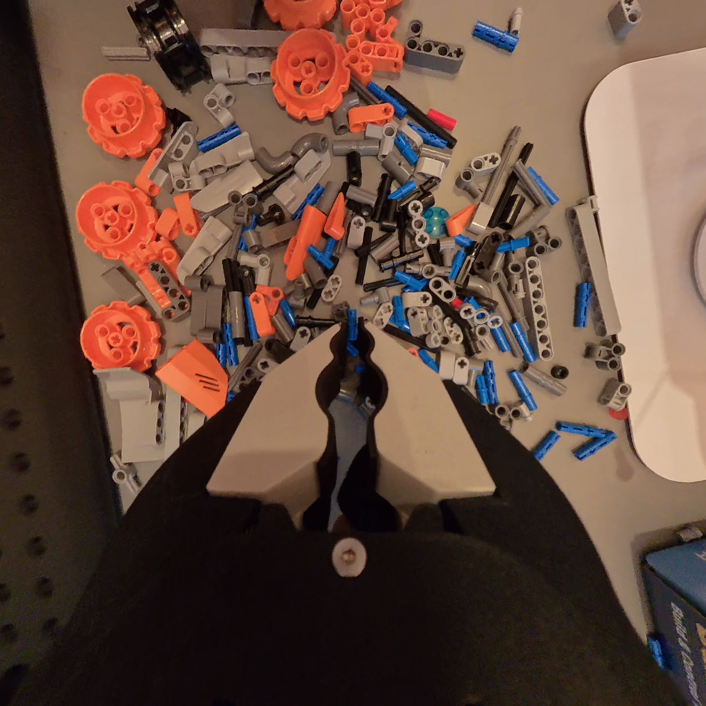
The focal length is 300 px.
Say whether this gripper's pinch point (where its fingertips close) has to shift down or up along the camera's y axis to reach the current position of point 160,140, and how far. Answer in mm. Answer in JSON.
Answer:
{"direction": "up", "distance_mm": 100}

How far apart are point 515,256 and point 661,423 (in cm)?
12.3

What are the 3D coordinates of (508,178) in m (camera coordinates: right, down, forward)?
(0.084, -0.094, 0.159)

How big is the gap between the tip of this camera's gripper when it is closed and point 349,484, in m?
0.09

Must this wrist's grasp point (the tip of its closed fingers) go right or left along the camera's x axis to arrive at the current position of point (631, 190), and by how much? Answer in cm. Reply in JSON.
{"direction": "right", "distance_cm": 14.8}

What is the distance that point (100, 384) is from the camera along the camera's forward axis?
16.6 cm

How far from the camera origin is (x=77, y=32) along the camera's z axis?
0.16m

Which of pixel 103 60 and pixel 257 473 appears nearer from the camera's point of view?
pixel 257 473

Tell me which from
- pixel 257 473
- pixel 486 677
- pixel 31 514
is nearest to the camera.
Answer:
pixel 486 677

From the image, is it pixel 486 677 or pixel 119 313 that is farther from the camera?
pixel 119 313

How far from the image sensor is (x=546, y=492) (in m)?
0.06

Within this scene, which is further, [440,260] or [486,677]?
[440,260]

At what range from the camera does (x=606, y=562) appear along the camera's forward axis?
16.9cm

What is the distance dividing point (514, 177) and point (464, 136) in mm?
35

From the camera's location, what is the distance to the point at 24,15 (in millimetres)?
156

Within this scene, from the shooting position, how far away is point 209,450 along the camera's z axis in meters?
0.07

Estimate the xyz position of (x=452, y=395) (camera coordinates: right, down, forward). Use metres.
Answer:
(0.030, 0.013, 0.089)

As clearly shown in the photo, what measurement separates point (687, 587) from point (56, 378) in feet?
1.08

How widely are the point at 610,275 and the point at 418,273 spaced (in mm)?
105

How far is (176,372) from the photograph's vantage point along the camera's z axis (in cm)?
14.6

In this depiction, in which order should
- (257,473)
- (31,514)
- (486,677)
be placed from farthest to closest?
(31,514)
(257,473)
(486,677)

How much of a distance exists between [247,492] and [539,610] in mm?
54

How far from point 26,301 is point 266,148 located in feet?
0.47

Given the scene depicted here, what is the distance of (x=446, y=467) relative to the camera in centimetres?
6.8

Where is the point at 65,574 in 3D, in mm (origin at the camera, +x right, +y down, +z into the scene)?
(-145, 112, 150)

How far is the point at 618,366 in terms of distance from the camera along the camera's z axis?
0.518ft

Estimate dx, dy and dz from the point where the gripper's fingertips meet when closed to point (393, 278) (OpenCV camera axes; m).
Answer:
(0.021, -0.025, 0.006)
